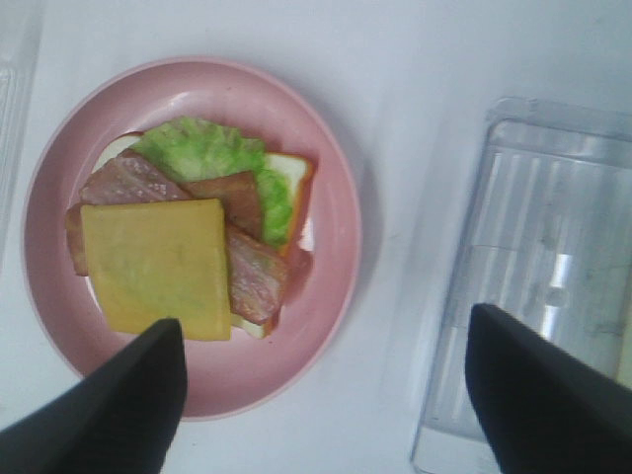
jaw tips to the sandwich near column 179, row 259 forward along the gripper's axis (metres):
0.156
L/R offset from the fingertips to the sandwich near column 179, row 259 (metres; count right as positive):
-0.075
